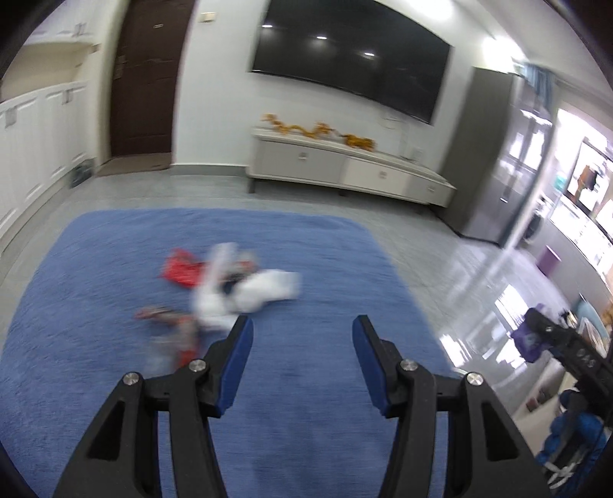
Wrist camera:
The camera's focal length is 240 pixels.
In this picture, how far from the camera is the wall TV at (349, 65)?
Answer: 120.2 centimeters
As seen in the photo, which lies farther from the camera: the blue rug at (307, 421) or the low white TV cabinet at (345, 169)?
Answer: the low white TV cabinet
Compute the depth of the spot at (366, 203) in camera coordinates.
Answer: 179.3 centimeters
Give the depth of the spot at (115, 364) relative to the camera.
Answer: 15.0 centimeters
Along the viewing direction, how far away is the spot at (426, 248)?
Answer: 146.1 centimeters
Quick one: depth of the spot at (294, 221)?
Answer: 39.4 centimeters
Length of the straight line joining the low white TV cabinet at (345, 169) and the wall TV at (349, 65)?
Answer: 78.8 centimeters
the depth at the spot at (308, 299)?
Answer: 27.1 centimeters
